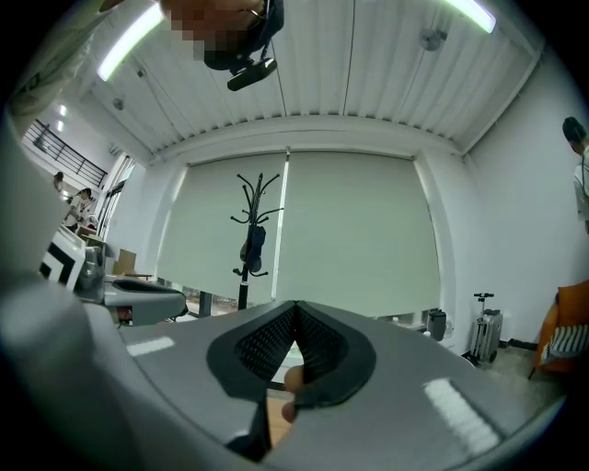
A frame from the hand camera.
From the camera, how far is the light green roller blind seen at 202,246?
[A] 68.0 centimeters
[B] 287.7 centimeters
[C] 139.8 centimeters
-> C
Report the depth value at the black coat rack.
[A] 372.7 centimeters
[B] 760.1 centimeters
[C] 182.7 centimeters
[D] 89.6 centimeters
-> D
